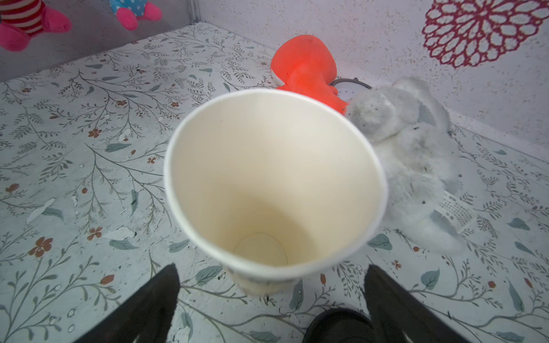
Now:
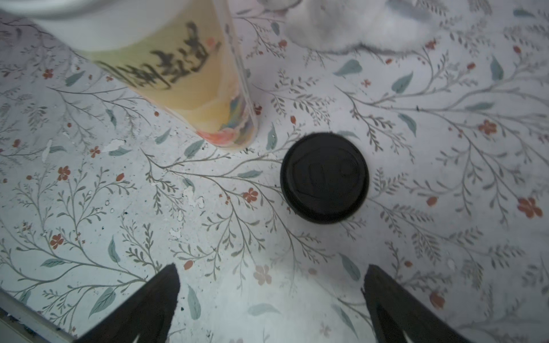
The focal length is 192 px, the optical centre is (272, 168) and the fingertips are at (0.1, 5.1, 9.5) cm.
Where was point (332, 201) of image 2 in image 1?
out of view
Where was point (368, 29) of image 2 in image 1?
[408, 226]
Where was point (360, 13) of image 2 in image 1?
[406, 214]
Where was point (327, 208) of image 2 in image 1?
out of view
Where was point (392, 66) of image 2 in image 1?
[419, 255]
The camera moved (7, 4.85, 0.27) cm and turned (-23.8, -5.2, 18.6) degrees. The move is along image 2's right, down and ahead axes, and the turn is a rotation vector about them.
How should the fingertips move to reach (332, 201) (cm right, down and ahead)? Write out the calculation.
Match in image 1: out of view, so can't triangulate
Depth ≈ 18.0 cm
Right of the camera ≈ 5.7 cm
Down from the camera ≈ 2.9 cm
From the fingertips = (right, down, depth) - fingertips = (5.7, 2.9, 18.0) - (0.1, 5.1, 9.5) = (5.6, -2.2, 8.5) cm
If I closed now, would that point be between the fingertips? no
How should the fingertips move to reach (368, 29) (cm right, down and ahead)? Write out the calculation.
Match in image 1: (408, 226)
Lens distortion: small
With the camera's turn undone = (408, 226) rotated by (23.8, 5.2, -18.6) degrees = (437, 94)
Parallax in x = 437 - 368 = 69 px
Pixels from centre = 437 - 272 = 165 px
Depth = (focal length · move right - pixels from centre · move ahead) / parallax = (192 · 7 - 165 · 0.27) / 69 = (1344 - 44.55) / 69 = 1299.45 / 69 = 18.8 cm
Right of the camera ≈ 9.4 cm
Down from the camera ≈ -12.7 cm
From the fingertips = (right, down, depth) - fingertips = (9.4, -12.7, 18.8) - (0.1, 5.1, 9.5) = (9.3, -17.8, 9.3) cm
If I closed now, would that point be between the fingertips? no
